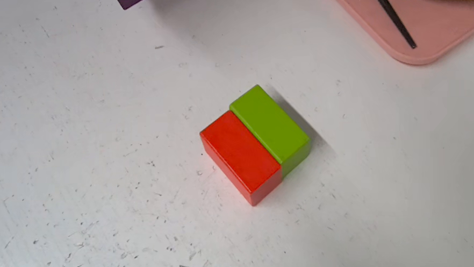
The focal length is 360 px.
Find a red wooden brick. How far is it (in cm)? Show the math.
Pixel: (240, 155)
Edge pixels: (224, 172), (258, 141)
Span in the image = sqrt((258 - 224)**2 + (172 - 141)**2) = 46 px
True span ~ 3.2 cm
Depth = focal length * true span / span in the image = 360 * 3.2 / 46 = 25.0 cm
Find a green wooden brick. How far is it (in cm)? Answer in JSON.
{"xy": [272, 126], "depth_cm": 26.7}
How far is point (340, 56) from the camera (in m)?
0.334
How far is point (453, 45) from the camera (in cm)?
32.9
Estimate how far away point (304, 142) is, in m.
0.263
